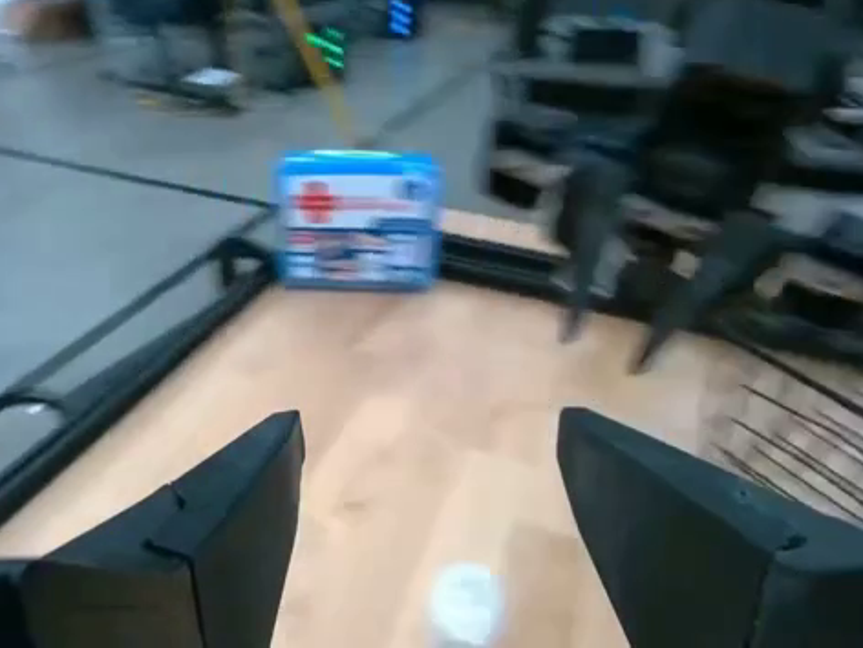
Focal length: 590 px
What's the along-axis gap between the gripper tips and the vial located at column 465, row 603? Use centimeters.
That'd be 12.3 centimeters.
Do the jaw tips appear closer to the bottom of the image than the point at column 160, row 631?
No.
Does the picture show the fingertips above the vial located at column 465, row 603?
Yes.
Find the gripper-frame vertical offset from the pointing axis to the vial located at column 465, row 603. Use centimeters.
You'd move 16.6 centimeters down.
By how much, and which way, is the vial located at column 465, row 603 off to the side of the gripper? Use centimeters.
From here, 3.1 centimeters right.
